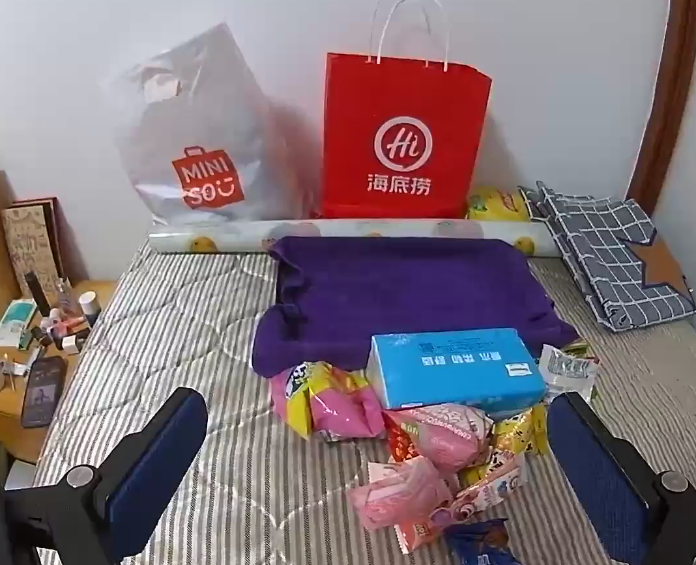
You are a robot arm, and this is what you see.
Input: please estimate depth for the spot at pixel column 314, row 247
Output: 55.4 cm
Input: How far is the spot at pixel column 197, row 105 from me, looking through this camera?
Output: 43.7 cm
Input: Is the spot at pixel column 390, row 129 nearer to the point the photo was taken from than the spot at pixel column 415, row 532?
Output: no
